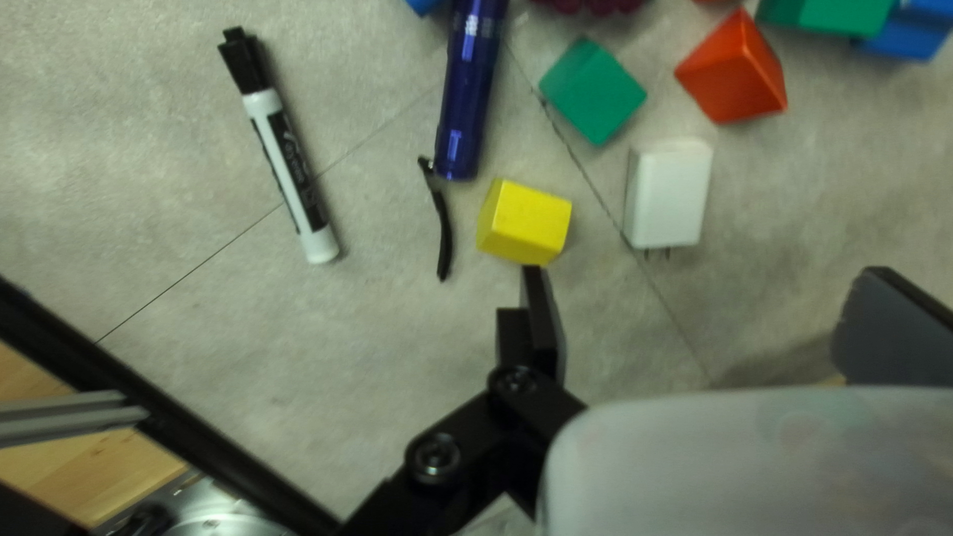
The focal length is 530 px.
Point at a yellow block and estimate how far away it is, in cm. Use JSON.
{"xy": [523, 222], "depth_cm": 27.2}
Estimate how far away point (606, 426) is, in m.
0.077
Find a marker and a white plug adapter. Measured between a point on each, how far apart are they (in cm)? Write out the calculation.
Marker: at (288, 174), depth ≈ 26.9 cm
White plug adapter: at (669, 194), depth ≈ 28.3 cm
Gap across the image ≈ 19.8 cm
Depth gap = 28.3 − 26.9 = 1.4 cm
Distance = √(gap across the image² + depth gap²) = √(19.8² + 1.4²) = 19.8 cm
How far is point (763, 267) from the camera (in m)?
0.340
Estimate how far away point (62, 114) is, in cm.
26.4
